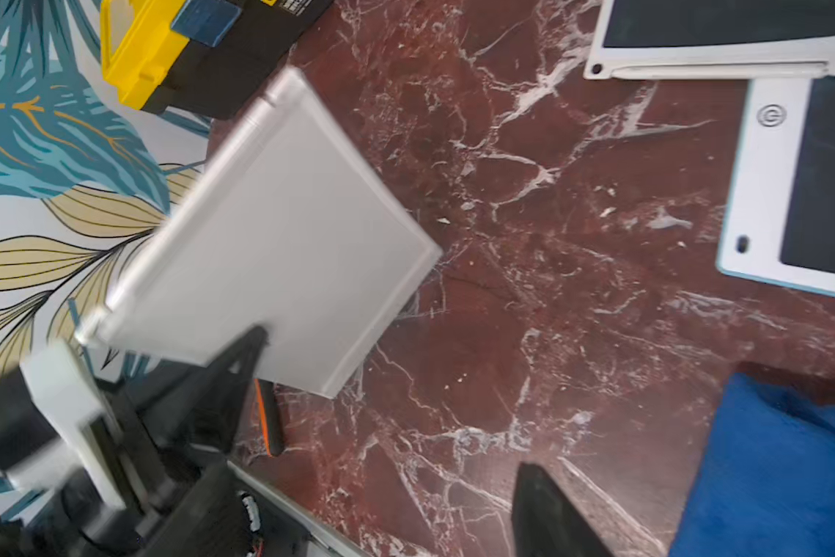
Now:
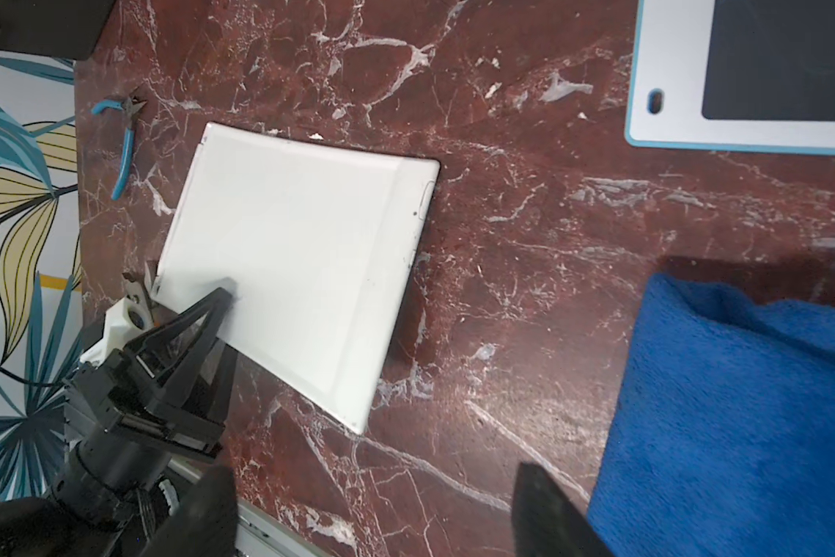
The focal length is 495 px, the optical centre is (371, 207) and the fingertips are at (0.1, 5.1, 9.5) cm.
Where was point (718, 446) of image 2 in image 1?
[782, 510]
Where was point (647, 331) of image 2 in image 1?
[727, 415]
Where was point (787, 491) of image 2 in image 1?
out of view
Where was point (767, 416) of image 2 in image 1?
[823, 488]
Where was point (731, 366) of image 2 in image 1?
[795, 448]
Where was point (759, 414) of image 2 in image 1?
[817, 487]
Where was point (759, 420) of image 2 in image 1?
[816, 491]
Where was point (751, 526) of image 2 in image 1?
out of view
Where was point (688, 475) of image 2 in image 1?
[756, 532]
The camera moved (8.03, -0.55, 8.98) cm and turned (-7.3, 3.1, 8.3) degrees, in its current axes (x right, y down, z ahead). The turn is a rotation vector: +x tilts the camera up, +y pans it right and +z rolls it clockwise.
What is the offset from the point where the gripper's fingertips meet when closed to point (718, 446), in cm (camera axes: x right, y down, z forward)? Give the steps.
In image 1: (782, 510)
Lens distortion: small, but non-square pixels can throw off triangulation
Estimated depth ≈ 19.1 cm
Right of the camera ≈ 13.4 cm
Down from the camera ≈ 8.6 cm
Offset = (right, down, depth) - fingertips = (13.4, 8.6, 19.1) - (0.1, 5.1, 9.5) = (13.3, 3.5, 9.6) cm
Would the fingertips close on that exact spot? no
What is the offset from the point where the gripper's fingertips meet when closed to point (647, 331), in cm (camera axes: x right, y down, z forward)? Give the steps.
In image 1: (727, 415)
Lens distortion: small
Corrected for the turn = (727, 415) rotated by (7.3, -3.1, -8.3) degrees = (696, 291)
Parallax in x = 696 - 647 = 49 px
Pixels from centre = 696 - 371 = 325 px
Depth = (focal length * move right - pixels from centre * move ahead) / parallax = (495 * 8.03 - 325 * 8.98) / 49 = (3974.85 - 2918.5) / 49 = 1056.35 / 49 = 21.6 cm
Right of the camera ≈ 12.1 cm
Down from the camera ≈ 5.0 cm
Offset = (right, down, depth) - fingertips = (12.1, 5.0, 21.6) - (0.1, 5.1, 9.5) = (12.0, -0.1, 12.1) cm
Would the fingertips close on that exact spot? no
